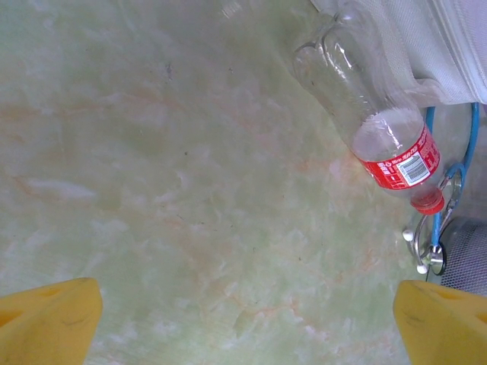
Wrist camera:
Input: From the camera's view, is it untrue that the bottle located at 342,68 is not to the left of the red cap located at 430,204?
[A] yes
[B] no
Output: A
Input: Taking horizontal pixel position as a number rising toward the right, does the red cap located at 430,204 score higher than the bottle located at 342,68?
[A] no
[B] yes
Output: B
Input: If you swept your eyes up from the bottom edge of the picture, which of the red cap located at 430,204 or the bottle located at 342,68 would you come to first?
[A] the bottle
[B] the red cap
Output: B
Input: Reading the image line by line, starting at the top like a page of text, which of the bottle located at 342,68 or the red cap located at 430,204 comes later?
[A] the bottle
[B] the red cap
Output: B
